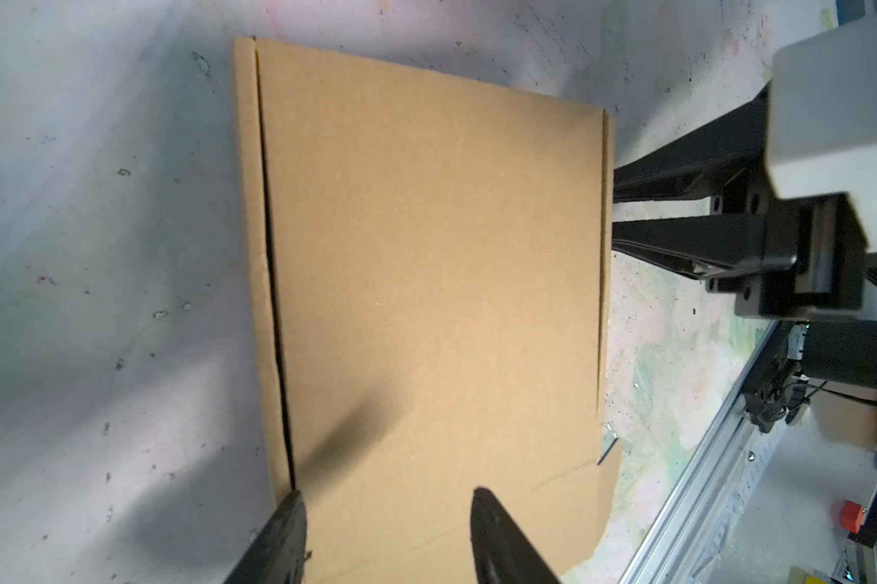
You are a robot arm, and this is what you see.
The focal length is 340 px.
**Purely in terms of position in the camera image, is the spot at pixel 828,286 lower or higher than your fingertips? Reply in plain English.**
The spot at pixel 828,286 is higher in the camera image.

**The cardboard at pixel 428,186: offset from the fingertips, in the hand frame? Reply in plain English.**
The arm brings its fingertips to the cardboard at pixel 428,186 by translating the gripper 1.3 cm to the right, 6.8 cm up and 5.8 cm forward.

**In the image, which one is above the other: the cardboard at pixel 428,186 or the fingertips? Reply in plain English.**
The cardboard at pixel 428,186 appears above the fingertips in the image.

